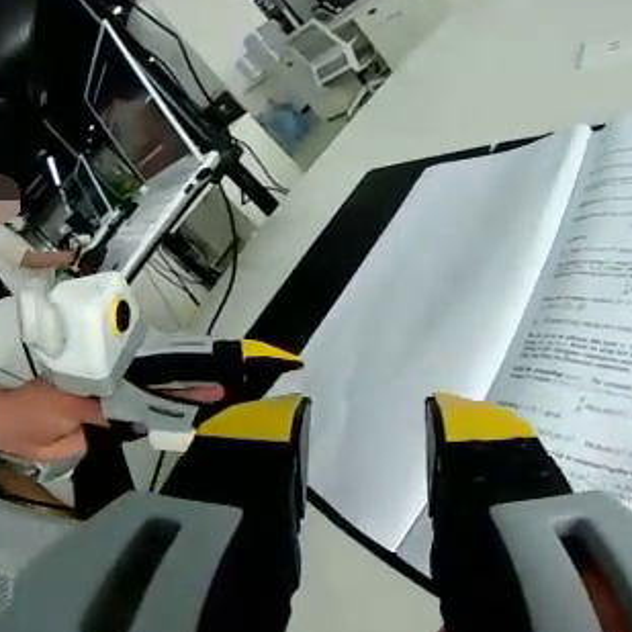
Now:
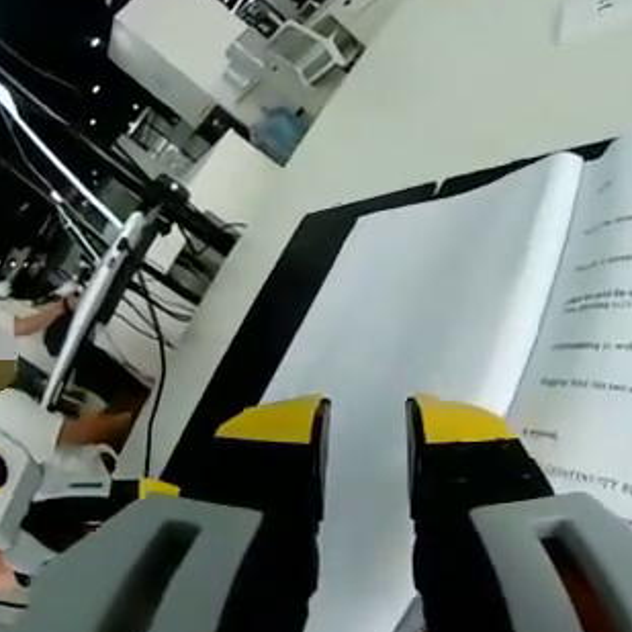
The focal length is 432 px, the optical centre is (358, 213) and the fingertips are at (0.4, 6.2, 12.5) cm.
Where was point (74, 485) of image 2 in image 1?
[175, 344]
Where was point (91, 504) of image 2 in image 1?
[191, 360]
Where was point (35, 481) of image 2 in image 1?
[141, 337]
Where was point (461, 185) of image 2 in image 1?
[507, 147]
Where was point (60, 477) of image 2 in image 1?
[159, 338]
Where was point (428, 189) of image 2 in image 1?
[484, 150]
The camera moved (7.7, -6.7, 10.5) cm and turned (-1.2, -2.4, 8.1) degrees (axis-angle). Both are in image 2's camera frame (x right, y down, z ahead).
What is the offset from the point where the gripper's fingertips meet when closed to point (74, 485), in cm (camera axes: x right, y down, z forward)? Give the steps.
In image 1: (175, 344)
Lens distortion: too large to triangulate
Depth by eye ~ 19.7 cm
Right of the camera ~ -18.9 cm
Down from the camera ~ 18.1 cm
From the fingertips = (right, down, depth) - fingertips = (-18.9, 18.1, 19.7) - (0.4, 6.2, 12.5) = (-19.3, 11.9, 7.2) cm
Would closing now pinch that exact spot? no
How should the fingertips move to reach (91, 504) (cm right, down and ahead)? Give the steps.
In image 1: (191, 360)
Lens distortion: too large to triangulate
Depth by eye ~ 19.5 cm
Right of the camera ~ -17.7 cm
Down from the camera ~ 19.2 cm
From the fingertips = (right, down, depth) - fingertips = (-17.7, 19.2, 19.5) - (0.4, 6.2, 12.5) = (-18.1, 13.0, 7.0) cm
Would closing now pinch that exact spot? no
